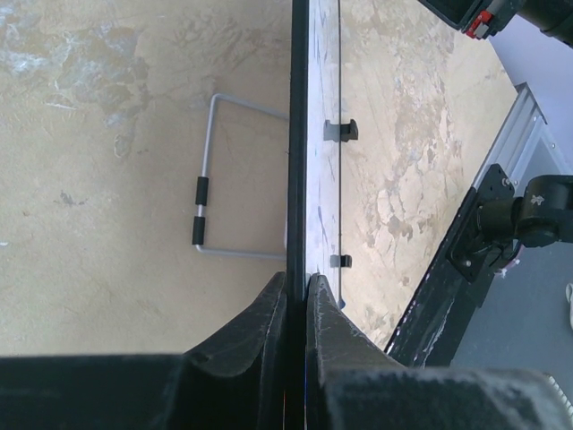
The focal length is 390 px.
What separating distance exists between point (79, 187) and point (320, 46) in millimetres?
253

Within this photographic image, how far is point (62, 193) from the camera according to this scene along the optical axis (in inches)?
12.48

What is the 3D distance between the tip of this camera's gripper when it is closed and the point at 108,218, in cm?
24.0

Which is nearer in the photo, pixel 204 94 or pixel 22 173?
pixel 22 173

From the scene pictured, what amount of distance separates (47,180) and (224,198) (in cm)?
14.3

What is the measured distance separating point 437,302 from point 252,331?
0.49 m

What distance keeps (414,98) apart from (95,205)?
1.383 feet

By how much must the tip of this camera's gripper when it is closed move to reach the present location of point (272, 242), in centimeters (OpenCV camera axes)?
(-1.9, 0.3, 25.7)

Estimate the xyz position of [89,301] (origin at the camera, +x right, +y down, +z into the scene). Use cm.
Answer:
(-15.7, 6.9, 32.1)

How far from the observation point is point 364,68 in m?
0.49

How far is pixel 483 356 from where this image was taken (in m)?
0.56

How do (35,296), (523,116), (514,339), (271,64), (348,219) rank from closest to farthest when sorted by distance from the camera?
(35,296), (271,64), (348,219), (514,339), (523,116)

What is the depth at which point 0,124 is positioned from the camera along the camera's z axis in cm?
30.1

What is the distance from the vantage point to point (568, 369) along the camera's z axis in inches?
27.31

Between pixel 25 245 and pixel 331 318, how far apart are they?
0.957ft

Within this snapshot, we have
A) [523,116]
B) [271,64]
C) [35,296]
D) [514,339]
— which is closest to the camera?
[35,296]

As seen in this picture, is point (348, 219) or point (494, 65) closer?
point (348, 219)

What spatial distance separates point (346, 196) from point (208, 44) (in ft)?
0.72

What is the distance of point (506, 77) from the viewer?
2.155 ft

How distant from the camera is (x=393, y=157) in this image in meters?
0.50

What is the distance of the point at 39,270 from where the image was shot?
0.31 meters

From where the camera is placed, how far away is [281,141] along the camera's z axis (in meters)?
0.42

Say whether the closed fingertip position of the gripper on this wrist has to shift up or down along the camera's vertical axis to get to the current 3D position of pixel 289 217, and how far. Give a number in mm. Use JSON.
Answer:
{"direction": "up", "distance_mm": 25}

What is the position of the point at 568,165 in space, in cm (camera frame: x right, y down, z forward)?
(58.1, -10.3, 73.7)

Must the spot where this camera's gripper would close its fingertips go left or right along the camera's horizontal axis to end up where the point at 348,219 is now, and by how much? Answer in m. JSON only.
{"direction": "right", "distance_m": 0.070}

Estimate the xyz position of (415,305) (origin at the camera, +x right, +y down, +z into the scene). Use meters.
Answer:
(0.175, 0.121, 0.503)
